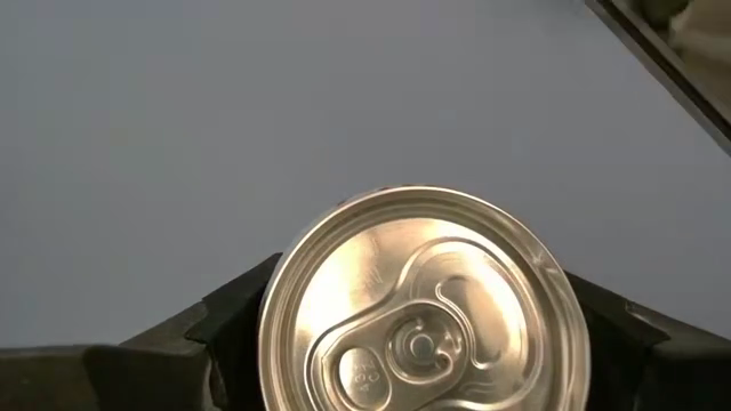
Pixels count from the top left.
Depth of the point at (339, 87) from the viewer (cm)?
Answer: It's about 28.0 cm away.
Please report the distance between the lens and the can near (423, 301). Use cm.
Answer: About 7.7 cm from the camera.
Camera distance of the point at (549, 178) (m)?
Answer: It's roughly 0.229 m from the lens.
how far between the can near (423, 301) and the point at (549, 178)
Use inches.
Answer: Around 7.3 in.
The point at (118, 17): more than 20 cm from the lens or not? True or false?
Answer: True.
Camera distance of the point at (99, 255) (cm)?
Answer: Somewhere near 26.9 cm.
